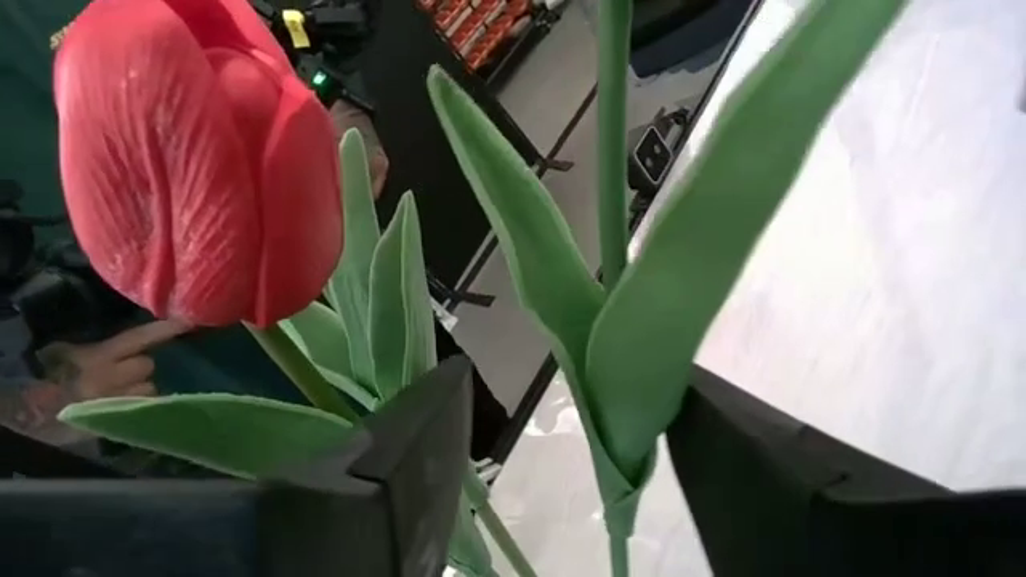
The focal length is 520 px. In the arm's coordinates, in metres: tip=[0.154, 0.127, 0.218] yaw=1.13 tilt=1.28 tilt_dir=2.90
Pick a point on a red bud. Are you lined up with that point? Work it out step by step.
Red bud: at (191, 161)
Going straight down, the gripper lands at: (570, 381)
Offset right in the image ≈ -0.008 m
Offset up in the image ≈ -0.016 m, after correcting for the viewing angle (in raw pixels, the point is above the landing spot)
Image right, in the arm's axes = (cos(yaw), sin(yaw)) = (cos(1.13), sin(1.13)) = (0.427, 0.904)
Image up, in the arm's axes = (-sin(yaw), cos(yaw)) = (-0.904, 0.427)
Move = offset right * image right + offset up * image up = -0.008 * (0.427, 0.904) + (-0.016) * (-0.904, 0.427) = (0.011, -0.014) m
Goal = tip + move = (0.154, 0.127) + (0.011, -0.014) = (0.165, 0.113) m
Distance to move = sqrt(0.011^2 + (-0.014)^2) = 0.018 m
Lined up (within 0.02 m)? 0.018 < 0.02, so yes
